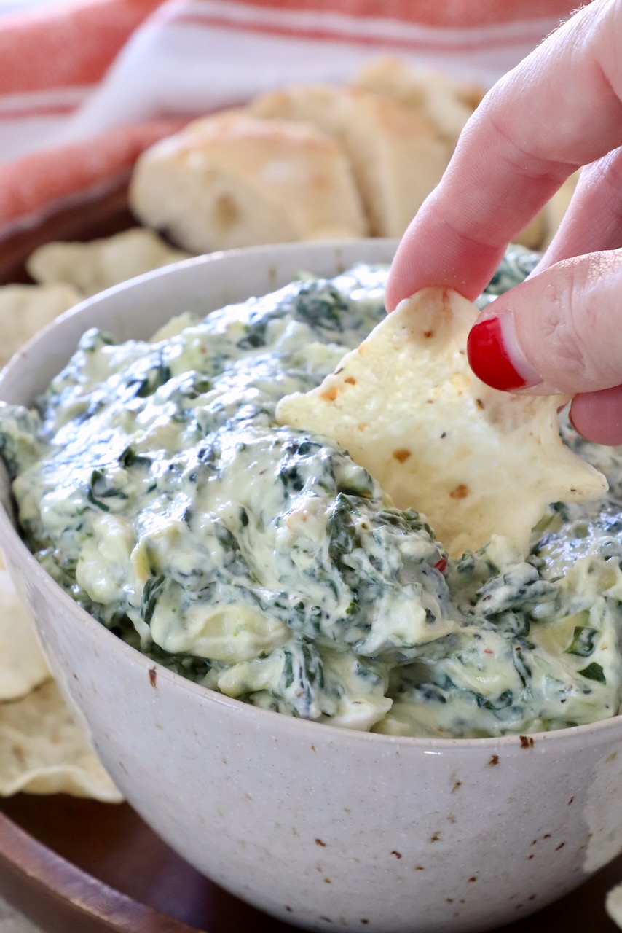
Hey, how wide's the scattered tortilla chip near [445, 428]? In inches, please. 1.8
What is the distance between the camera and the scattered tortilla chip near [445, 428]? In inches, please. 10.5
